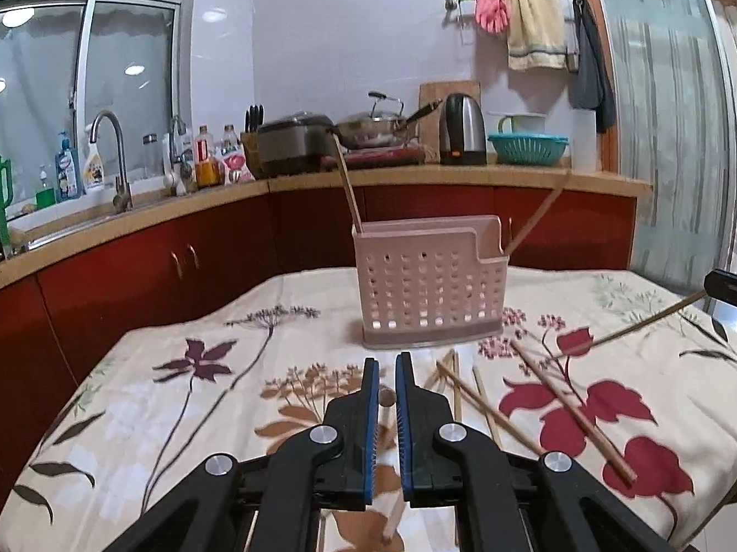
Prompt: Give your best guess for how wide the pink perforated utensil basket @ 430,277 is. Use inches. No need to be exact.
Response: Around 7 in, I'd say.

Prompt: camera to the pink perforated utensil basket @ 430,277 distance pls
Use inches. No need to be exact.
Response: It's 15 in away.

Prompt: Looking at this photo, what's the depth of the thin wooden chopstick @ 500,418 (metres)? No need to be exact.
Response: 0.28 m.

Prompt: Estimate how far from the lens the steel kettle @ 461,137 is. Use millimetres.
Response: Close to 904 mm.

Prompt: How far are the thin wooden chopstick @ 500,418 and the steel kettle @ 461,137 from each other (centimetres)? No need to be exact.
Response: They're about 84 cm apart.

